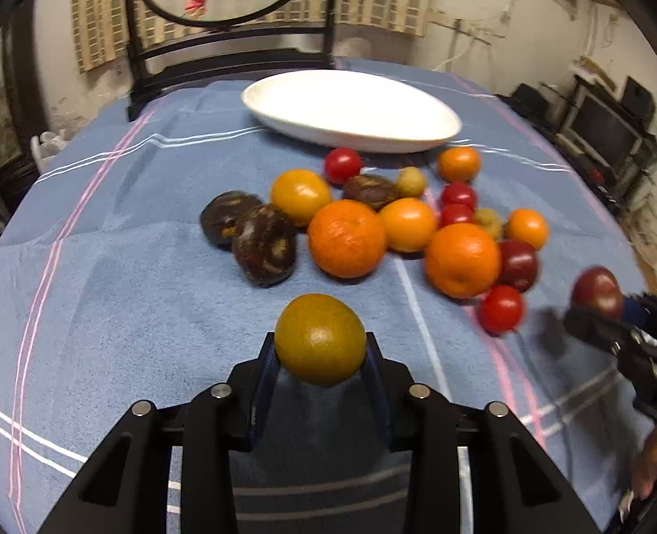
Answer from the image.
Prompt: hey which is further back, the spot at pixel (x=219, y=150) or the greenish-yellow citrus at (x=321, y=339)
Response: The spot at pixel (x=219, y=150).

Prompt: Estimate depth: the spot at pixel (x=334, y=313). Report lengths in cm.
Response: About 10.3 cm.

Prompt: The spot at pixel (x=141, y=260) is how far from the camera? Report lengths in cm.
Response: About 14.9 cm.

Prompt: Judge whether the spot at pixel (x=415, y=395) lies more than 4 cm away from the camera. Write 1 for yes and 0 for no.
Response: 1

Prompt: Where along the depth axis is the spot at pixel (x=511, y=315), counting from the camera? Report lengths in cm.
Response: About 12.7 cm.

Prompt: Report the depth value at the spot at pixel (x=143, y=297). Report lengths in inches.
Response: About 5.3 in.

